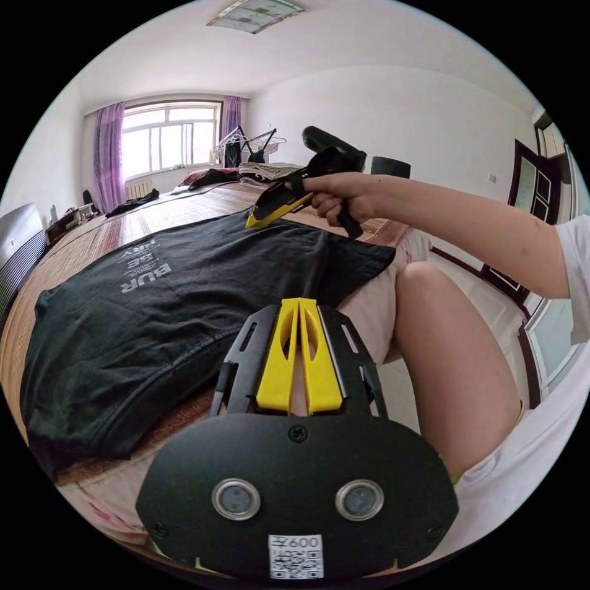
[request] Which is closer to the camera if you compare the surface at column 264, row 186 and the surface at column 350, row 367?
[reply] The surface at column 350, row 367
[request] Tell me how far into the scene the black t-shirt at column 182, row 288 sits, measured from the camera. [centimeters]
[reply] About 24.0 cm
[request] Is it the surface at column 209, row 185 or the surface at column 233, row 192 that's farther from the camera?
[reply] The surface at column 209, row 185
